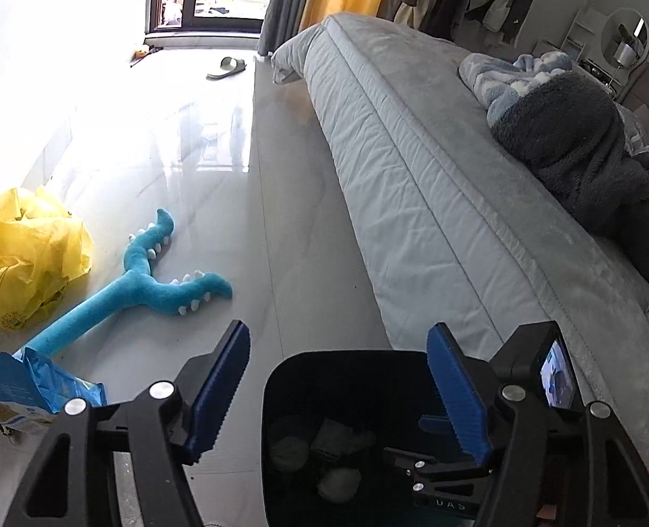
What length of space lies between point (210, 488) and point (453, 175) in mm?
603

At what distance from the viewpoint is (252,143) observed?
39.34 inches

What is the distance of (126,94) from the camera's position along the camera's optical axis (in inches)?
41.59

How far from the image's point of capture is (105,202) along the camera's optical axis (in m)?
0.72

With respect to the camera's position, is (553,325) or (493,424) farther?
(553,325)

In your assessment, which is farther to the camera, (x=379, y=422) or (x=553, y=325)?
(x=379, y=422)

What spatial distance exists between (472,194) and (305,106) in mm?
1079

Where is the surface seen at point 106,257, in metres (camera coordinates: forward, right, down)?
(0.633, -0.505, -0.006)

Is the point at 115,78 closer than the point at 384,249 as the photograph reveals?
No

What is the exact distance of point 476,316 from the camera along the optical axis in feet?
1.02

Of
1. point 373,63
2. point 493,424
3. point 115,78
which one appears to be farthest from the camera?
point 115,78

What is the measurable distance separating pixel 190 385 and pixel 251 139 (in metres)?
1.05

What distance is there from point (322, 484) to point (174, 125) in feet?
3.67

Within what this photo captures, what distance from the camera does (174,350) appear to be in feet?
1.85

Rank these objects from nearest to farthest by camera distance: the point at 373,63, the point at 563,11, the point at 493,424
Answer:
1. the point at 493,424
2. the point at 373,63
3. the point at 563,11

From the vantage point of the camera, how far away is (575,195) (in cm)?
31.9

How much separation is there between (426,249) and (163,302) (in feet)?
1.60

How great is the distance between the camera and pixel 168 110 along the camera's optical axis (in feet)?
3.37

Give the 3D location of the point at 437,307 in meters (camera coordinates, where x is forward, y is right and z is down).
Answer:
(0.365, 0.131, 0.052)

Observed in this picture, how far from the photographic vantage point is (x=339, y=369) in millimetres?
351

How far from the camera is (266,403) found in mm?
292

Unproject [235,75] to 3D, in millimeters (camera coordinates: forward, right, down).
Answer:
(1298, -425, -868)

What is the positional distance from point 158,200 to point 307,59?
0.64 meters
